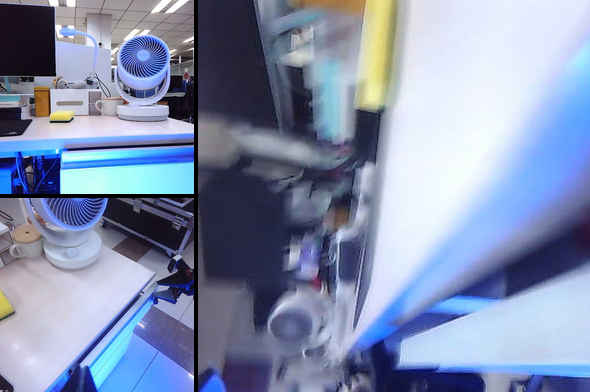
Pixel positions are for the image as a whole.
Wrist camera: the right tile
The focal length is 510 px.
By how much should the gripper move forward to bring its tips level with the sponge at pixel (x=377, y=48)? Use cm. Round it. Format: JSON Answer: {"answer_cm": 43}
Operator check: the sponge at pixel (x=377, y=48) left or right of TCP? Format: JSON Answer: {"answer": "left"}
